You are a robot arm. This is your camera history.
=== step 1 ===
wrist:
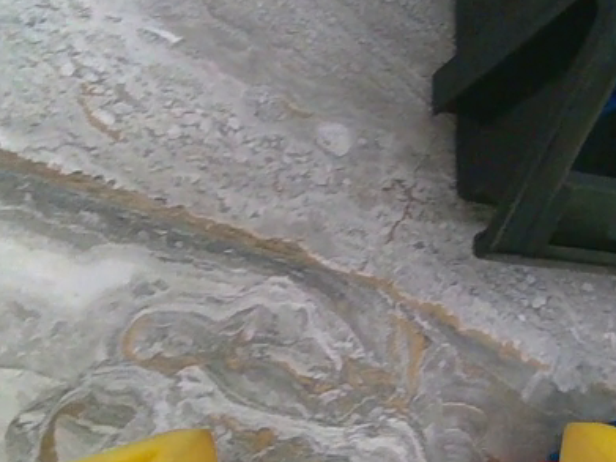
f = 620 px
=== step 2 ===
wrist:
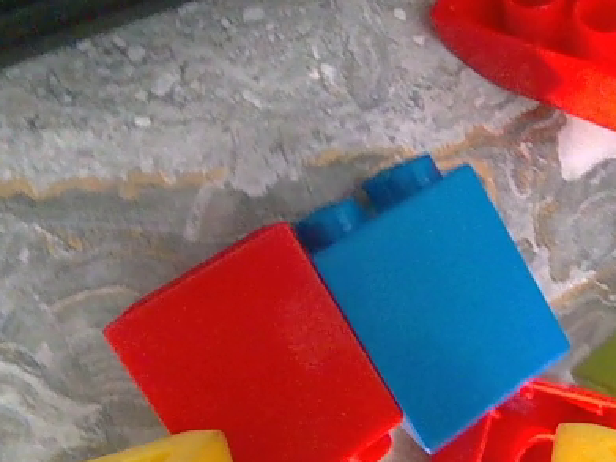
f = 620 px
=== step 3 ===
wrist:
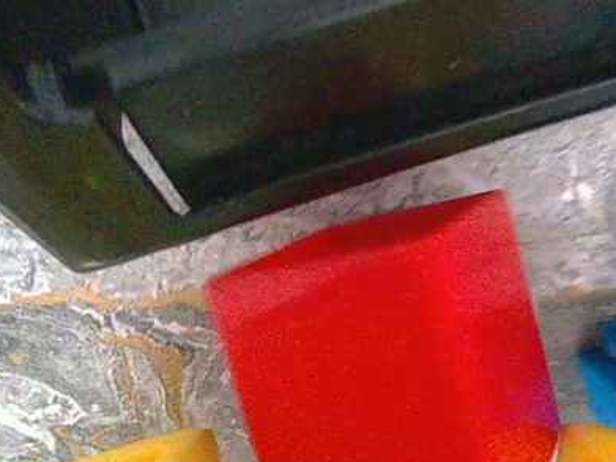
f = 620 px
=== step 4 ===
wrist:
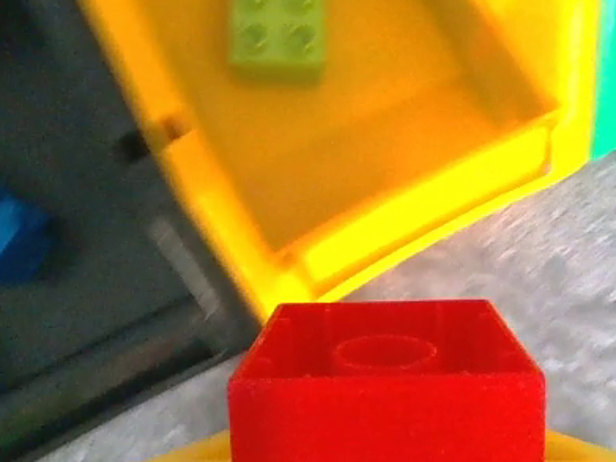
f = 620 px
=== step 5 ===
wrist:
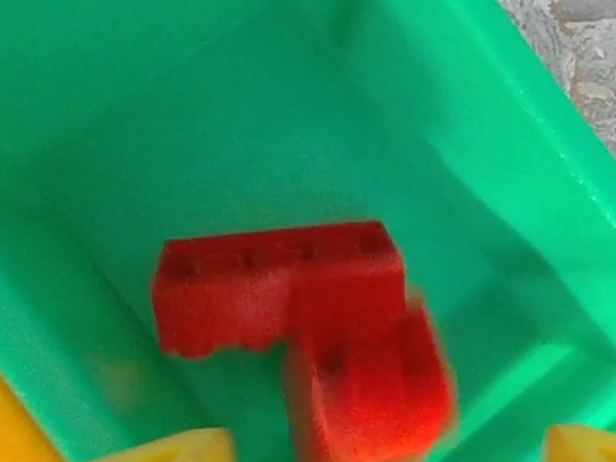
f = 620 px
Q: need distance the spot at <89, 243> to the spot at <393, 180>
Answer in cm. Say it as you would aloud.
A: Nine centimetres
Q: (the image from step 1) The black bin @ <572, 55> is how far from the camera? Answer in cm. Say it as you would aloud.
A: Fourteen centimetres
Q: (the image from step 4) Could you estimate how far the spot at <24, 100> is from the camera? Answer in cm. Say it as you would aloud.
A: Twenty-three centimetres
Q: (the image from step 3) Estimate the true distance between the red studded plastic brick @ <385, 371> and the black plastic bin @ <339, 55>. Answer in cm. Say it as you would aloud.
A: Four centimetres
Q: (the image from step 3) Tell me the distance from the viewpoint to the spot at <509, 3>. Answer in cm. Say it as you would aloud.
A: Six centimetres
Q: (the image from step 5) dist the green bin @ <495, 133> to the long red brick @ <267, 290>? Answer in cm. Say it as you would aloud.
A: Six centimetres
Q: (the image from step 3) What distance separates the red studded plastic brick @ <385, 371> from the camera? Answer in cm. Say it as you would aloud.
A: Eight centimetres
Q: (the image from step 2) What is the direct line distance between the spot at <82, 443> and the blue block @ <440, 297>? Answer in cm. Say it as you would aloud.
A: Seven centimetres
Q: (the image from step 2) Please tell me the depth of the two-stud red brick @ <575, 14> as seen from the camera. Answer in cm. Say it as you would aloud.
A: Twelve centimetres
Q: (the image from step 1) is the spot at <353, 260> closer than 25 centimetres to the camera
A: Yes
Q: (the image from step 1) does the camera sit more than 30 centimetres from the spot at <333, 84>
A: No
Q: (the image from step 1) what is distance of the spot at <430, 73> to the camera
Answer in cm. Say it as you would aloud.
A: Twenty centimetres
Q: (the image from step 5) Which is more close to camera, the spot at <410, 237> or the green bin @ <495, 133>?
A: The green bin @ <495, 133>
